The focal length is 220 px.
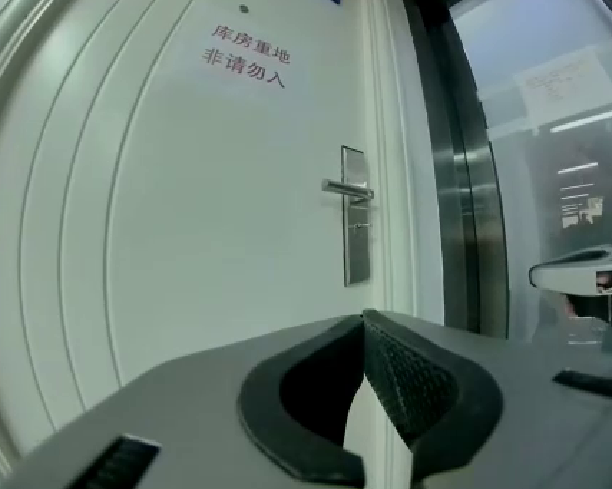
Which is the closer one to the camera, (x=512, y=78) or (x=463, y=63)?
(x=512, y=78)

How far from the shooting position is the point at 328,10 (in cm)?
49.0

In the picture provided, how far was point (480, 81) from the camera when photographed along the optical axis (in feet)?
1.814

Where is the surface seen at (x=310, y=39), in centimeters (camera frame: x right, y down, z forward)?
(-2.4, -56.9, 45.6)

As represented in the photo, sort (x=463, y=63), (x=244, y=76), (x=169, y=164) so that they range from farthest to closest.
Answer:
(x=463, y=63)
(x=244, y=76)
(x=169, y=164)

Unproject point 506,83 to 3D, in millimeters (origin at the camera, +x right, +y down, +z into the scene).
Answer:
(752, -621, 456)

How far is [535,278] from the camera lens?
15.5 cm

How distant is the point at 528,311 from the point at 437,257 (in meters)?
0.383

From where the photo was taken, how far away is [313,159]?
0.459 meters

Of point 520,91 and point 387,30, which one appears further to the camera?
point 387,30

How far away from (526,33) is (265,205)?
3.918 ft

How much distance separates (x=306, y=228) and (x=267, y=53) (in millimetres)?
424

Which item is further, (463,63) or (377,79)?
(463,63)

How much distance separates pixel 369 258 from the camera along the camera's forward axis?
50.9 centimetres

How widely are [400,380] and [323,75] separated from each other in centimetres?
64.5

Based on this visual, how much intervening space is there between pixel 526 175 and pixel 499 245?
0.274m

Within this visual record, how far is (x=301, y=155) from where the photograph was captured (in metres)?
0.446

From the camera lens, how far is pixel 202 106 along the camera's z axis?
0.351 metres

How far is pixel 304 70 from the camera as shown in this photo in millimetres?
450

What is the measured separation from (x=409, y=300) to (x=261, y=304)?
0.357 meters

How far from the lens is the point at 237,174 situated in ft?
1.264

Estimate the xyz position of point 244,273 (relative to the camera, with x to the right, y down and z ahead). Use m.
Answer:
(-0.107, 0.050, 0.388)

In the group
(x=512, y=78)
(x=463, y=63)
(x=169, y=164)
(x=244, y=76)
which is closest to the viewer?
(x=169, y=164)
